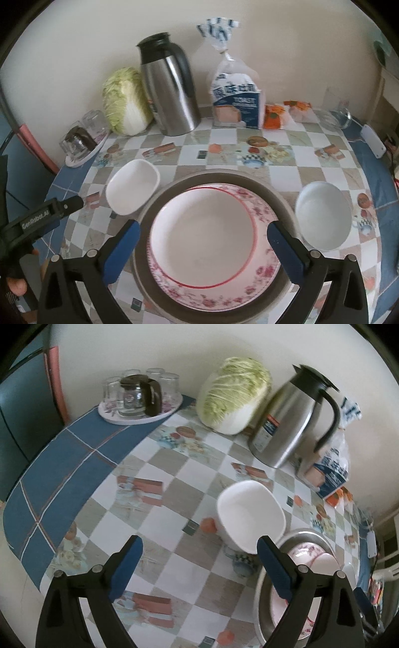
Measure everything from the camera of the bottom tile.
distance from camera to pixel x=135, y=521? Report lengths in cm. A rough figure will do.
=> approximately 23 cm
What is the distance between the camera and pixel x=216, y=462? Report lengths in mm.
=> approximately 330 mm
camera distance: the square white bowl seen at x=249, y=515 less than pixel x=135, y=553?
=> nope
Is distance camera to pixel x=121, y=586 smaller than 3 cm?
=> nope
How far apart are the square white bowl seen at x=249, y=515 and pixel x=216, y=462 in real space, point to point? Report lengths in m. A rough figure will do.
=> approximately 0.14 m
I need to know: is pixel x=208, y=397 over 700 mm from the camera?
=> nope
